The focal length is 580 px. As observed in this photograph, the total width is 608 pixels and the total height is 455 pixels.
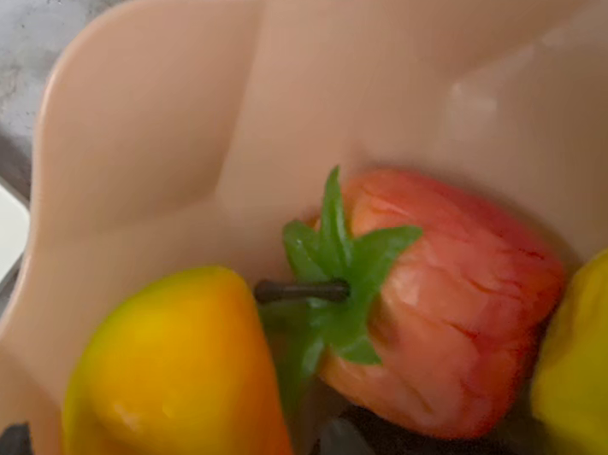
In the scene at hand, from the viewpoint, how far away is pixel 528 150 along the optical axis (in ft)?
0.554

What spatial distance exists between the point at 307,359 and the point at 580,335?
0.177ft

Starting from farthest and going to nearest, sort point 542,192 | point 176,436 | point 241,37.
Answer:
point 542,192 → point 241,37 → point 176,436

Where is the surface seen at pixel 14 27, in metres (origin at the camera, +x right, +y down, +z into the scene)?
(-0.089, -0.057, 0.157)

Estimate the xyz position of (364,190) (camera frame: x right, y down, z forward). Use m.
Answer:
(0.012, -0.008, 0.135)

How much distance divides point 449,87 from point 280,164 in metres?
0.048

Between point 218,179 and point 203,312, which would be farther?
point 218,179

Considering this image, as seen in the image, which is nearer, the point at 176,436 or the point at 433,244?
the point at 176,436

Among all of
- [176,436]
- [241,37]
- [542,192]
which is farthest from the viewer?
[542,192]

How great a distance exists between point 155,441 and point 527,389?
84 millimetres

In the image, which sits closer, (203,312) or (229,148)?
(203,312)

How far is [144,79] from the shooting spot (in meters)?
0.109

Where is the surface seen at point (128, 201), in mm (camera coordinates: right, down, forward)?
(-39, -5, 123)

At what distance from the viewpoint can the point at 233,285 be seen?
11.2 centimetres

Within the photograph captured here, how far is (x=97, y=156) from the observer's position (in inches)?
4.37

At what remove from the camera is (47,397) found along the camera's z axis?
12.1 centimetres

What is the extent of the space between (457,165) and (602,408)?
0.062 metres

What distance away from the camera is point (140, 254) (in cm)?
13.2

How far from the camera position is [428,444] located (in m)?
0.140

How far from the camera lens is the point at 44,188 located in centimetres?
10.6

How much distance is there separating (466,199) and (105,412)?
90 mm

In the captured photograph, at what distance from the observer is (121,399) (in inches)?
3.89
